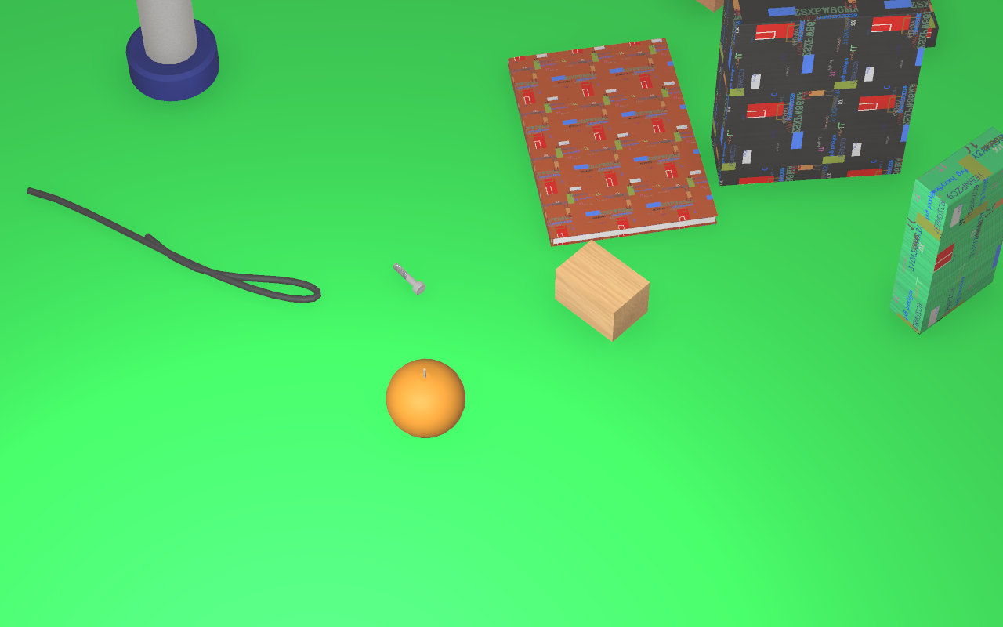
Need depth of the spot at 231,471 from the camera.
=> About 2.04 m.
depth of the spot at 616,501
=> About 2.03 m.
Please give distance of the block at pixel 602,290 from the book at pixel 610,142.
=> About 0.20 m.
